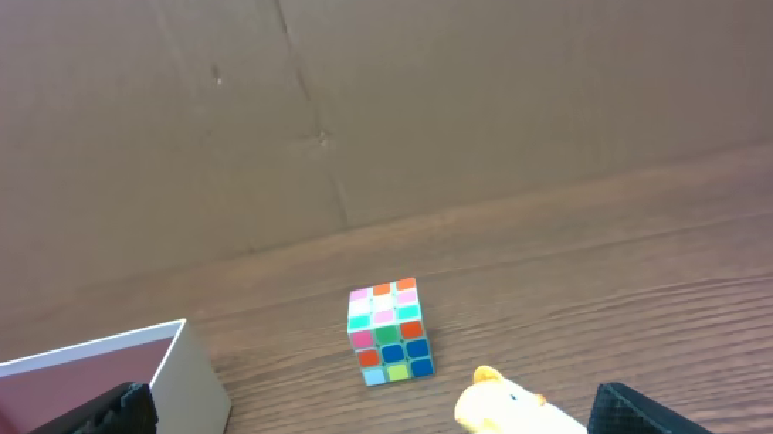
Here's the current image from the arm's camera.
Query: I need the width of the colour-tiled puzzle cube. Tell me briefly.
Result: My estimate is 0.055 metres.
